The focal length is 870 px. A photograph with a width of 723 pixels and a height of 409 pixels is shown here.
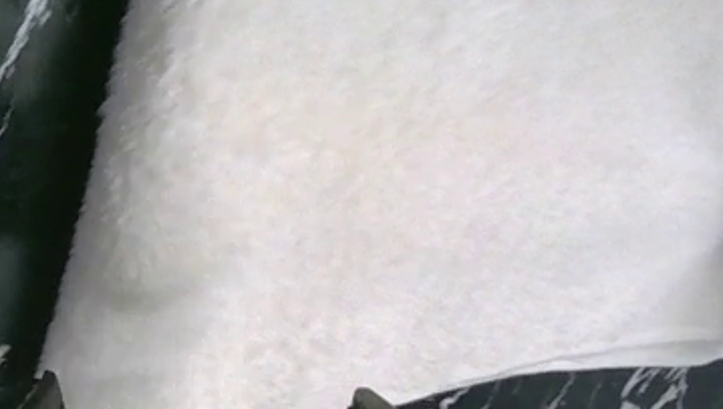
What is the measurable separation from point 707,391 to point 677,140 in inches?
8.29

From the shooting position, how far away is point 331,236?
7.44 inches

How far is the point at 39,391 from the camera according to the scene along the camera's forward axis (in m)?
0.129

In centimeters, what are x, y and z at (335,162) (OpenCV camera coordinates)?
(-0.6, -0.8, 18.2)

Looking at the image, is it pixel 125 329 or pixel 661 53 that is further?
pixel 661 53

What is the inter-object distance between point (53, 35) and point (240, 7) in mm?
33

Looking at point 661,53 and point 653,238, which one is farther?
point 653,238

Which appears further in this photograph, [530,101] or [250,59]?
[530,101]

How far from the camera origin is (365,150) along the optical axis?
0.187 metres

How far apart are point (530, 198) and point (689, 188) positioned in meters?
0.073

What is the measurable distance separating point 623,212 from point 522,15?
8.3 centimetres

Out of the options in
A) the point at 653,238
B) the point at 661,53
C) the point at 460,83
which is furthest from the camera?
the point at 653,238

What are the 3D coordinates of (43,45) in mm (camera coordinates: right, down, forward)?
(-53, -27, 141)

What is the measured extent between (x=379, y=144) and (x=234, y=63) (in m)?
0.043

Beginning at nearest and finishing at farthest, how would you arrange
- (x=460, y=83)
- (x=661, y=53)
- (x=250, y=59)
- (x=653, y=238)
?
(x=250, y=59) → (x=460, y=83) → (x=661, y=53) → (x=653, y=238)

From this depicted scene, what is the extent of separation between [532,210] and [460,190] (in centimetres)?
3.0

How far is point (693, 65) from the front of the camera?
252mm

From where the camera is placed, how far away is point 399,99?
0.188m

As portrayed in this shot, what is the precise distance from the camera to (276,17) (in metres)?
0.160

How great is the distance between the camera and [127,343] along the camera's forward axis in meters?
0.164

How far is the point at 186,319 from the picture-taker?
0.169 m

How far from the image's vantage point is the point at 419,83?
0.624 ft

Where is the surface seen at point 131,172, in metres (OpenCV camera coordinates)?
(-0.041, -0.006, 0.153)
